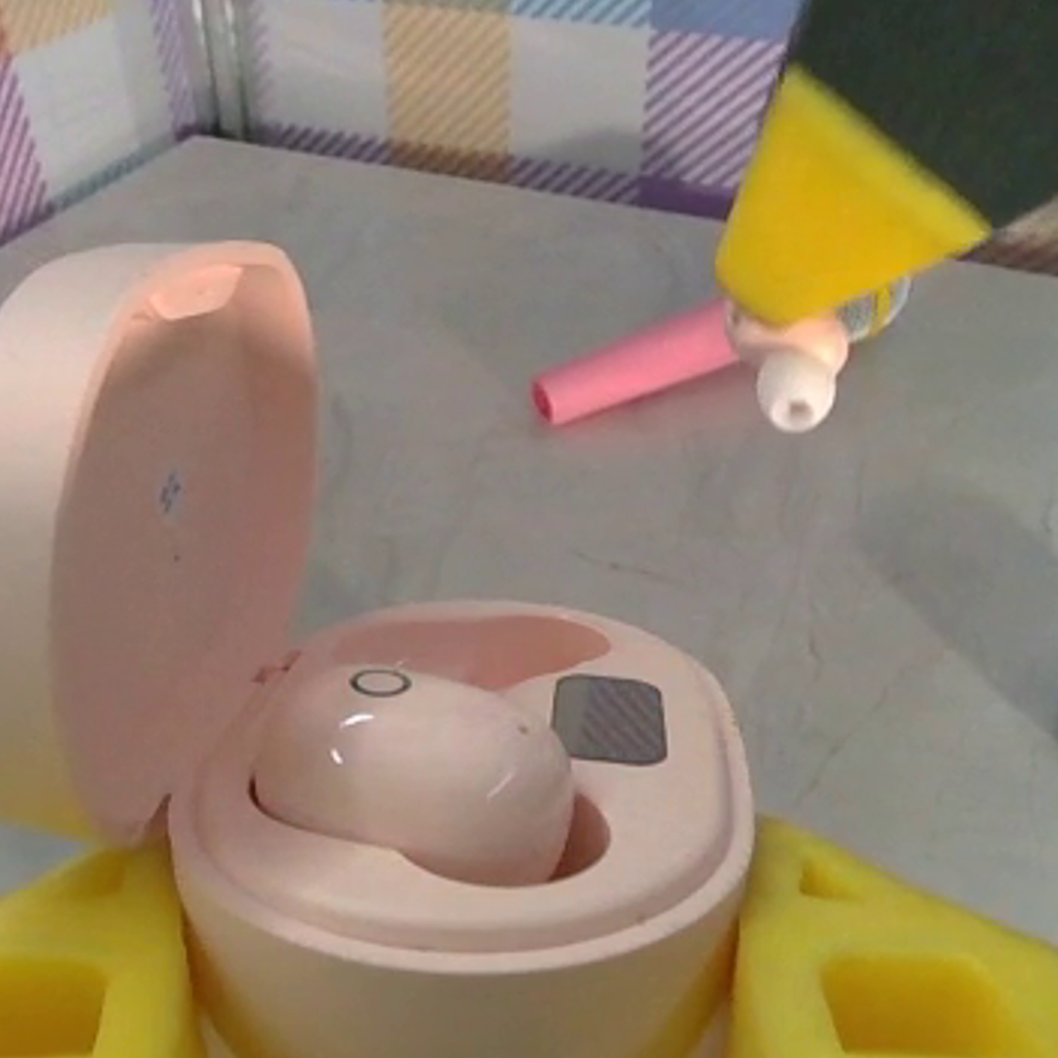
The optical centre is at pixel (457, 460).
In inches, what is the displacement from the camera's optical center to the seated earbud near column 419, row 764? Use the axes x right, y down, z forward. -0.1, 0.7, 2.8
